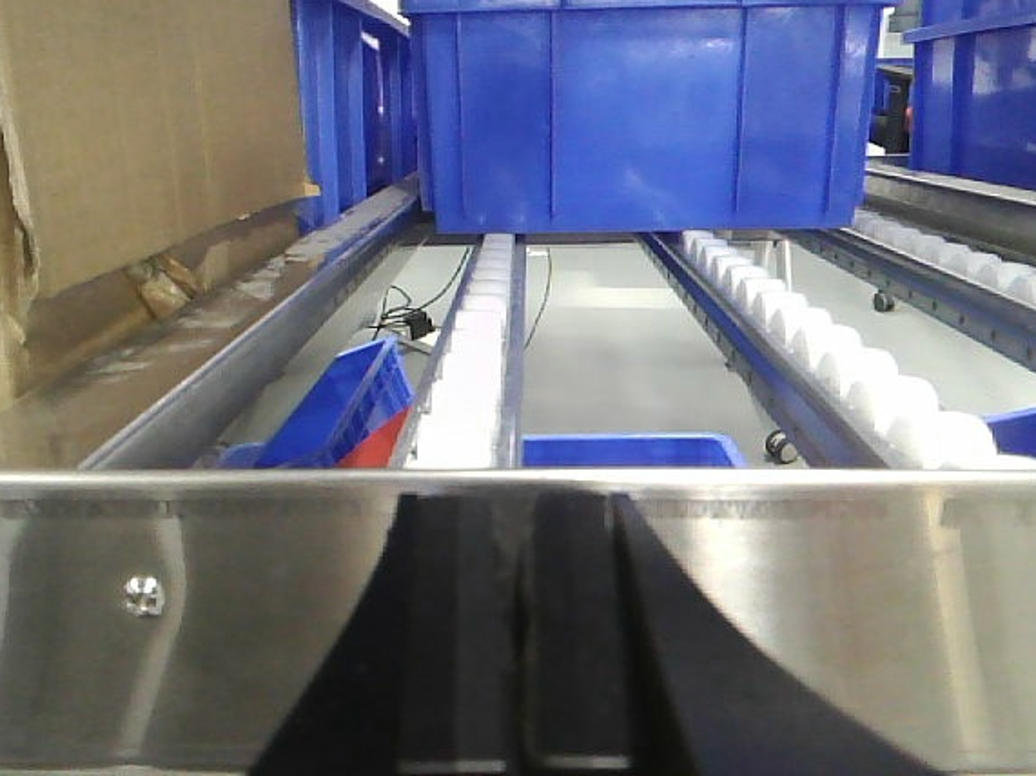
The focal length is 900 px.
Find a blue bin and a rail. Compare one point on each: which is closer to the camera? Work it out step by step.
Blue bin: pixel (645, 95), depth ≈ 66.2 cm
Rail: pixel (868, 613), depth ≈ 16.5 cm
Compare the depths: 16.5 < 66.2
Answer: rail
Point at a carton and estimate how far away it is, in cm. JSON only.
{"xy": [107, 142], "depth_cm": 30.7}
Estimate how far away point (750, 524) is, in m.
0.187
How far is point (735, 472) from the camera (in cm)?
19.9
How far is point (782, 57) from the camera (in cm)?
65.3
